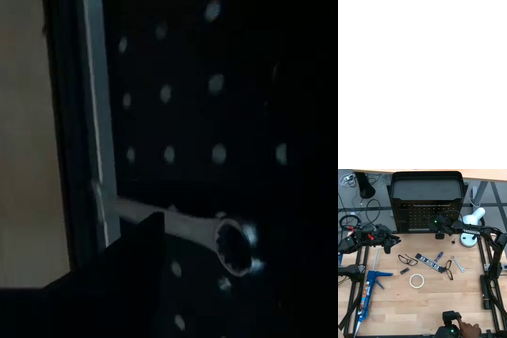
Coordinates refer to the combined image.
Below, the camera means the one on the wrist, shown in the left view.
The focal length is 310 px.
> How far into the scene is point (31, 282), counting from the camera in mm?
around 196 mm
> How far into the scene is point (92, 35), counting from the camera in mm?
around 163 mm
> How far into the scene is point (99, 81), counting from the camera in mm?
around 165 mm
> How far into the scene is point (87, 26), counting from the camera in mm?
around 162 mm
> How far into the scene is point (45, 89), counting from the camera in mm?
around 197 mm
